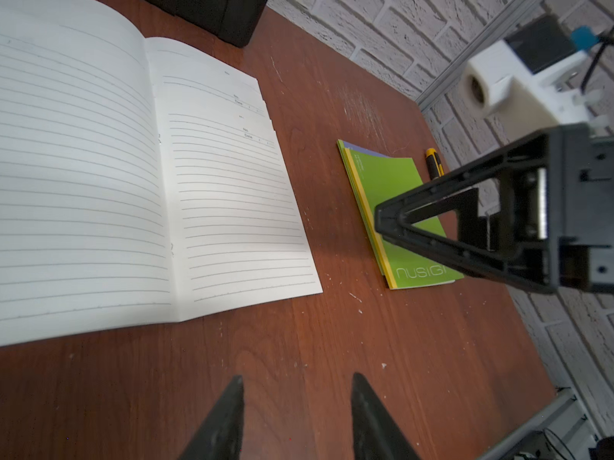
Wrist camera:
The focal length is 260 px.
**Question:** How do point (x=47, y=285) and point (x=499, y=27) compare, which is closer to the camera?
**Answer:** point (x=47, y=285)

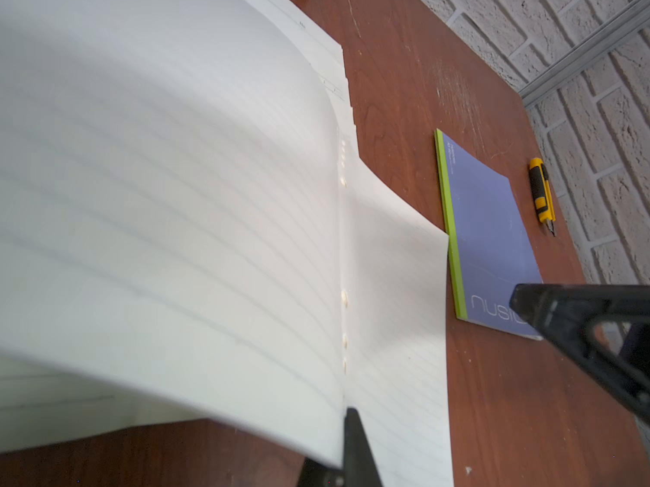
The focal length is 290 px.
**Question:** How do point (x=432, y=104) and point (x=484, y=387) compare, which is closer to the camera?
**Answer:** point (x=484, y=387)

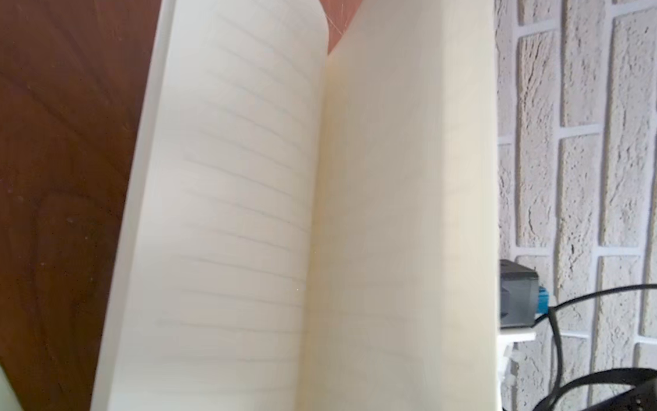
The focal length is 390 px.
**Question:** How do point (x=562, y=206) and point (x=162, y=410) compare, which is closer to the camera?
**Answer:** point (x=162, y=410)

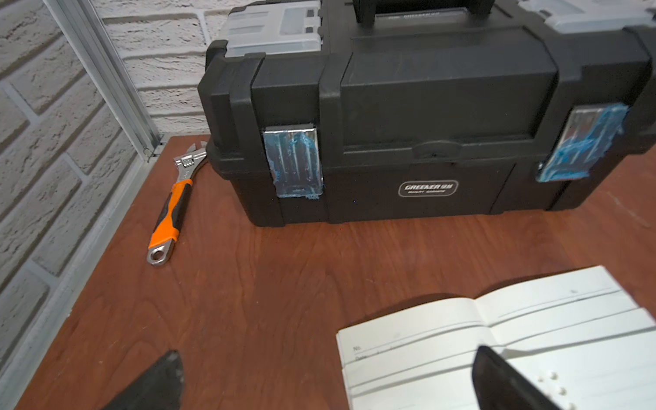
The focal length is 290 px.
**Question:** How do point (x=419, y=359) and point (x=572, y=208) compare, which is closer to the camera?
**Answer:** point (x=419, y=359)

